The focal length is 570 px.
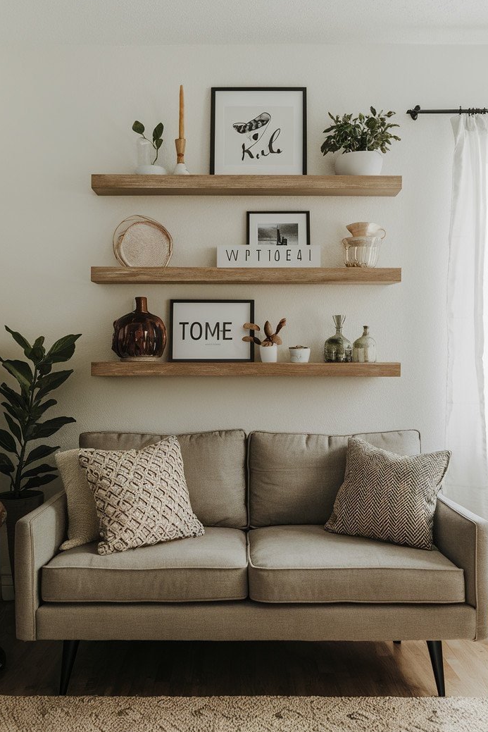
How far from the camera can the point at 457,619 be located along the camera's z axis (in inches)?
79.1

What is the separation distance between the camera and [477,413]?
283 cm

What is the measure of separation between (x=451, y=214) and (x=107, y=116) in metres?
1.84

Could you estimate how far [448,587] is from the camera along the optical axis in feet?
6.61

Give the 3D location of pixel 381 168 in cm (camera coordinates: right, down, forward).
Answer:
(70, -101, 294)

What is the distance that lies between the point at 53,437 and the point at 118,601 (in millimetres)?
1193

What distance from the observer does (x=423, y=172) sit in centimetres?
299

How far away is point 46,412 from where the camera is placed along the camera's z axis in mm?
2979

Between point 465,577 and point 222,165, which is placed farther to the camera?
point 222,165

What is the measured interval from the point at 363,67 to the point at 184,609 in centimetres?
273

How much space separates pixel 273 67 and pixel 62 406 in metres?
2.08

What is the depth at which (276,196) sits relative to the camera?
2.98 metres

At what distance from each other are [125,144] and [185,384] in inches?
50.5

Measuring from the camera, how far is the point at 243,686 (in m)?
2.12

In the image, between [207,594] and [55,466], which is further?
[55,466]

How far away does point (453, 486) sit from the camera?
282 cm

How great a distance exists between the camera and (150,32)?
9.43 ft

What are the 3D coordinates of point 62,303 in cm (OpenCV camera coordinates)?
(-95, -33, 299)

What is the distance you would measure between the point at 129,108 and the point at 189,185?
1.92ft

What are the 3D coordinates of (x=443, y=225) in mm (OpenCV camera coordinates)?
(1040, -732, 2981)

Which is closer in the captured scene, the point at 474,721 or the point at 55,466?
the point at 474,721
